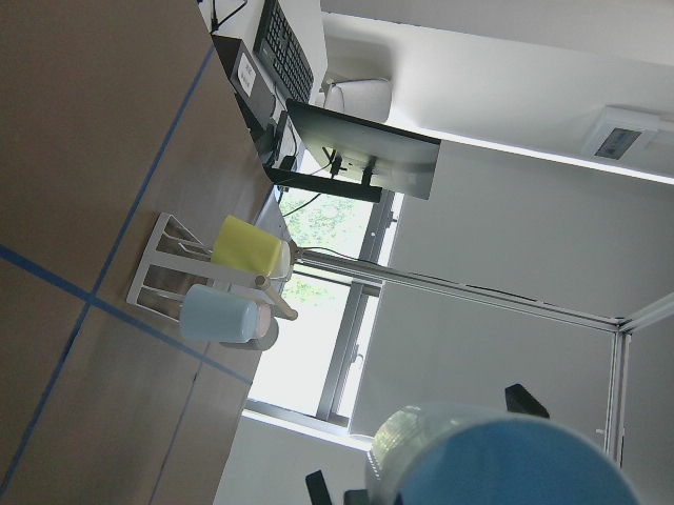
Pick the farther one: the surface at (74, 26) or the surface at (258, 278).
surface at (258, 278)

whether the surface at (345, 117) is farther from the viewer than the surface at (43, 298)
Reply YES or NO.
YES

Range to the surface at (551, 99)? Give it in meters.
2.342

